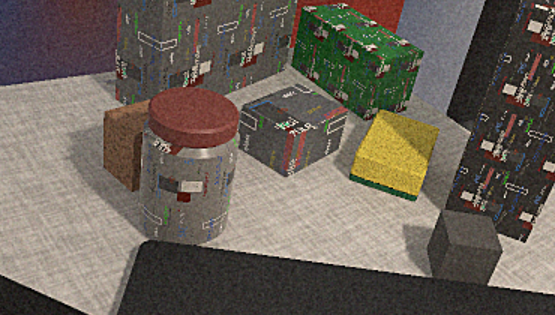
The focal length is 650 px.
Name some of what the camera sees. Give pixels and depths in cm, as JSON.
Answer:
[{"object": "box", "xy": [534, 107], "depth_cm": 49.7}, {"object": "jar", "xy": [188, 165], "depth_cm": 44.0}, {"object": "sponge", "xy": [395, 155], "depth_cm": 58.6}]

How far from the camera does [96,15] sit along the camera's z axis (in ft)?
7.880

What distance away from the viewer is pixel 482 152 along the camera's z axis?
0.531 metres

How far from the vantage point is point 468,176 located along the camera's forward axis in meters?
0.546

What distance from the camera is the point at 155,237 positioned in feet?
1.577

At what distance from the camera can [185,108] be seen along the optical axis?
1.477 feet

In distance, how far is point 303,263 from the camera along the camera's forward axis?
18.62 inches

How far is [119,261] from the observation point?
46.4 centimetres

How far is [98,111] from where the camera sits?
0.625 meters
